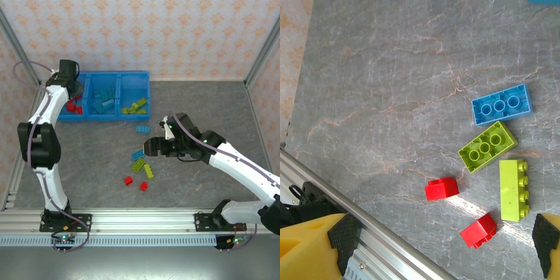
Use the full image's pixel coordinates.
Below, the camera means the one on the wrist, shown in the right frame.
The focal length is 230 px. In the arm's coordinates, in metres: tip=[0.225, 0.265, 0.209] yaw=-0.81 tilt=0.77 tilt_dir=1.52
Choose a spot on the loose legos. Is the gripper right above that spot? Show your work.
Loose legos: pixel (487, 146)
Spot straight below the gripper: (539, 180)
Error right in the picture ≈ -0.055 m
Error up in the picture ≈ 0.038 m
Picture right, in the arm's axes = (cos(yaw), sin(yaw)) = (cos(-0.81), sin(-0.81)) = (0.689, -0.724)
Picture up, in the arm's axes = (-sin(yaw), cos(yaw)) = (0.724, 0.689)
Move = error right * picture right + error up * picture up = -0.055 * (0.689, -0.724) + 0.038 * (0.724, 0.689) = (-0.010, 0.066) m
Target = tip + move = (0.225, 0.265) + (-0.010, 0.066) = (0.215, 0.331) m
Distance to move = sqrt((-0.010)^2 + 0.066^2) = 0.067 m
Lined up (within 0.02 m)? 0.067 >= 0.02, so no
